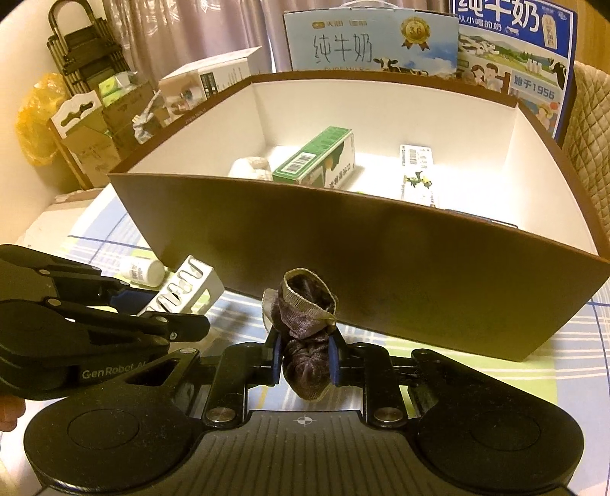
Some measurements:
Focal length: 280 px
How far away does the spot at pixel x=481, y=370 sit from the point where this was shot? 16.8 cm
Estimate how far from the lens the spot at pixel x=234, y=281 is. 22.4 cm
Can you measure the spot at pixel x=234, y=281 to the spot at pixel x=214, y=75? 39.8 cm
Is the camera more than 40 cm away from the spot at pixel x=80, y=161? Yes
